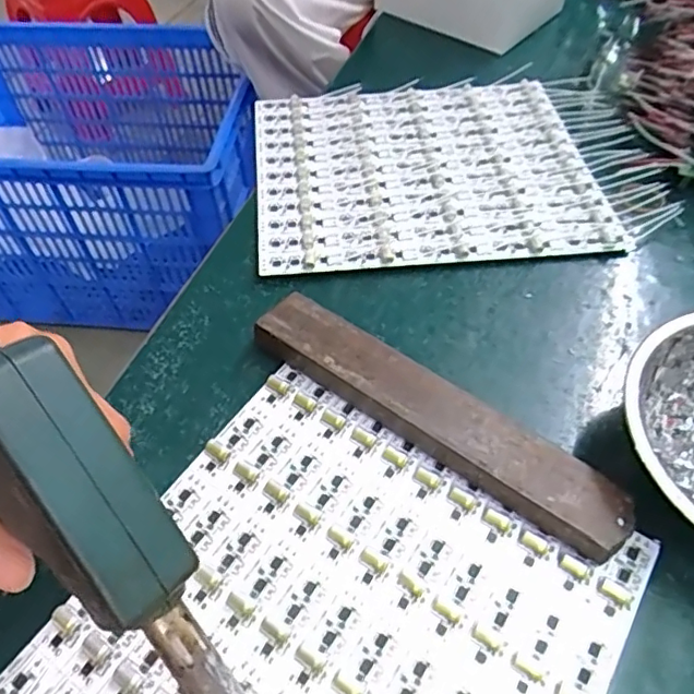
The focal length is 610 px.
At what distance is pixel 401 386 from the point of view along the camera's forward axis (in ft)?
1.003

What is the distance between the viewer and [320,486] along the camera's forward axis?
0.290m

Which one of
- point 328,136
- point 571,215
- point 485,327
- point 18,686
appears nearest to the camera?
point 18,686

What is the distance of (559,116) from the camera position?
457 mm

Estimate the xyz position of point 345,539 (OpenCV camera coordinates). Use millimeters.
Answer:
(-1, 86, 273)

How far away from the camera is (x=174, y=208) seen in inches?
40.27

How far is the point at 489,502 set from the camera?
0.927 ft

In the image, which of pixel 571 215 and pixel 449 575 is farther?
pixel 571 215

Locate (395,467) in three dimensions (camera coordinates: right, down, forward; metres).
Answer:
(0.023, 0.058, 0.295)

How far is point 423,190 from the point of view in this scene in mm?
419

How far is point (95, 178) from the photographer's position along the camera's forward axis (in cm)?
97.7

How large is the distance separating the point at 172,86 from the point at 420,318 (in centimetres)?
116.4

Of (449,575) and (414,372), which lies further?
(414,372)

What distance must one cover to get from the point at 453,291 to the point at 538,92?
0.707 ft

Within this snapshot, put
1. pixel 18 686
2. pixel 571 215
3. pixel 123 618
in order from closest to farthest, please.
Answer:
1. pixel 123 618
2. pixel 18 686
3. pixel 571 215

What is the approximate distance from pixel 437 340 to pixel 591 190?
0.157 meters

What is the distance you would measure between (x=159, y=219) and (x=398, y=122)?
68.2 centimetres

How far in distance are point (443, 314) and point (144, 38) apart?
1158 mm

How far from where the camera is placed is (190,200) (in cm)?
99.8

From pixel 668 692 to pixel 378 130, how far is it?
15.30 inches

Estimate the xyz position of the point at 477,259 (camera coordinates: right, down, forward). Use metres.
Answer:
(0.080, -0.054, 0.377)

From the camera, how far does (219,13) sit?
96.0 centimetres

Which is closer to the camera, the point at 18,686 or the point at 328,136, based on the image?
the point at 18,686
